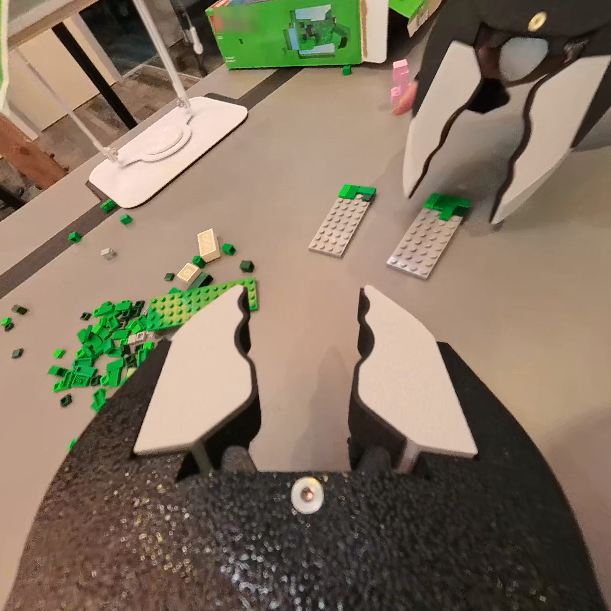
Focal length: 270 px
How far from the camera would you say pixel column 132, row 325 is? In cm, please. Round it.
25 centimetres.
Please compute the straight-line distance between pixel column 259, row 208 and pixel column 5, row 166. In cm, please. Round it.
362 centimetres.
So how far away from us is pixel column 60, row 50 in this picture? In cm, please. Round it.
248 centimetres.
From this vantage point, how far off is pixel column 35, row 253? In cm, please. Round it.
35 centimetres.
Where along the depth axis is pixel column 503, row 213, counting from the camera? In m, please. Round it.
0.20 metres.
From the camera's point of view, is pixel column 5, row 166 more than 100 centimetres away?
Yep.
